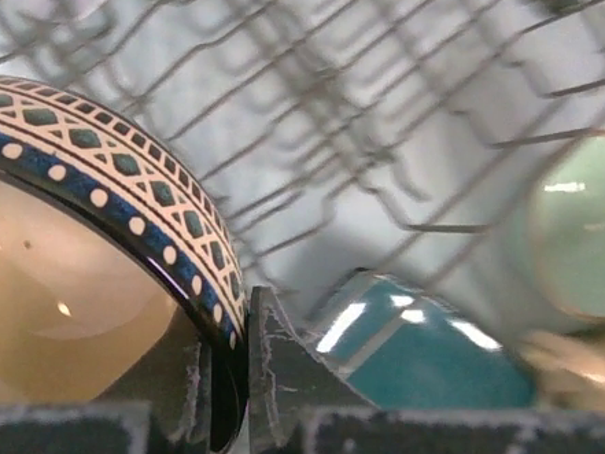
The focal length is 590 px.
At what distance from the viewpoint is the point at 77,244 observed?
15.2 centimetres

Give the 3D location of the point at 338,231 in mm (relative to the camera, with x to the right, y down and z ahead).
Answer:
(22, 3, 384)

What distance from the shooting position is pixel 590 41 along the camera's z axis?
0.469m

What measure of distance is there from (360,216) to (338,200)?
1.9 cm

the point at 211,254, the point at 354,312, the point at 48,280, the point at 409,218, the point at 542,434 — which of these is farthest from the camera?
the point at 409,218

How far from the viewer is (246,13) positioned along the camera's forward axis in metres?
0.356

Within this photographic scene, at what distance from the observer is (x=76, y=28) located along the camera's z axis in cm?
31.7

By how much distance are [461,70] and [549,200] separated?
0.394 feet

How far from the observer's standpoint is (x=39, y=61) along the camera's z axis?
0.309m

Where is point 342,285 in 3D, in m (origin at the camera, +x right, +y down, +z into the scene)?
(0.024, 0.037, 0.379)

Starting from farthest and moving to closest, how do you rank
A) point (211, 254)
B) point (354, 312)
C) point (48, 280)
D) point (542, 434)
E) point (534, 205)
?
point (534, 205), point (354, 312), point (48, 280), point (211, 254), point (542, 434)

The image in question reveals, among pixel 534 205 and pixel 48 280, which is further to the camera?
pixel 534 205

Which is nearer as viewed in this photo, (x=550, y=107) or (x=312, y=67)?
(x=312, y=67)

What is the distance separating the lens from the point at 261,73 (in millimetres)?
361

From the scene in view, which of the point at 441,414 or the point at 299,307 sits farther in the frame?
the point at 299,307

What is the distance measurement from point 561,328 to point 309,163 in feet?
0.779

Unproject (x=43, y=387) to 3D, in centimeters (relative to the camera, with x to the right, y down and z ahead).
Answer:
(-7.1, 4.4, 15.4)

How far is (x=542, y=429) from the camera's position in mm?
35

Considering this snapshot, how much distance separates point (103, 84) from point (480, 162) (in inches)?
10.31

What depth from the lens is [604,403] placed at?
380mm

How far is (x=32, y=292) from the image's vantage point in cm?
15.5

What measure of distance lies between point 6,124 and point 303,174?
28.6cm

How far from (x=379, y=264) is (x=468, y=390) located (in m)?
0.104
